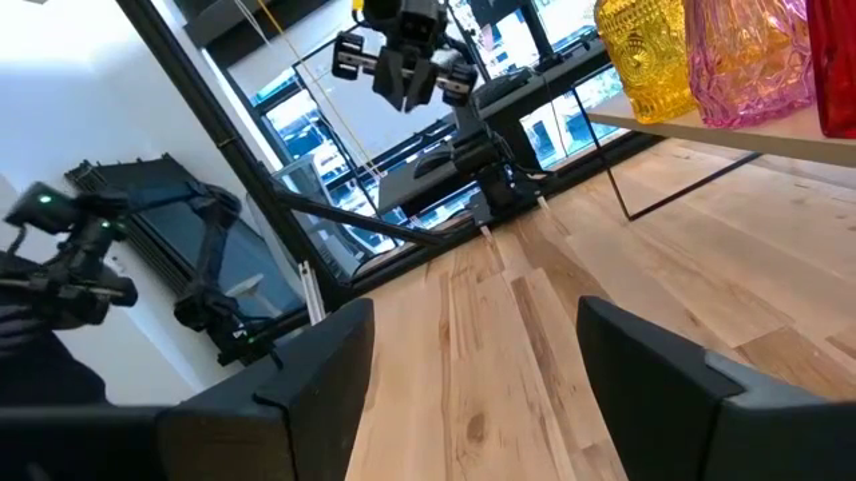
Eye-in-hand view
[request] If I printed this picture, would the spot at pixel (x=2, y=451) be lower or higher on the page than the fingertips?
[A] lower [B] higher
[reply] A
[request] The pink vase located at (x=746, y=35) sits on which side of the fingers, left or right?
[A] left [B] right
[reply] B
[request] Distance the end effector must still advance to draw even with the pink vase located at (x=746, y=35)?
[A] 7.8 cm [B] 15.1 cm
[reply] B
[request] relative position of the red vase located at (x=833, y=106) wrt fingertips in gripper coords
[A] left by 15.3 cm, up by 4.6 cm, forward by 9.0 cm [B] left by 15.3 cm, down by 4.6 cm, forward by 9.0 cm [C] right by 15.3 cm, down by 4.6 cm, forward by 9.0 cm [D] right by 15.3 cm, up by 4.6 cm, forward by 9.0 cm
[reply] D
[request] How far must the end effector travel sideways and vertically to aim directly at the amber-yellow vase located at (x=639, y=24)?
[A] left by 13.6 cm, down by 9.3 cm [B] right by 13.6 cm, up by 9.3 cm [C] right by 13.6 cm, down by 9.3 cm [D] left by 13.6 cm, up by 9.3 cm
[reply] B
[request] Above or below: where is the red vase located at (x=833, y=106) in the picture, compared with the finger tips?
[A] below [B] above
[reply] B
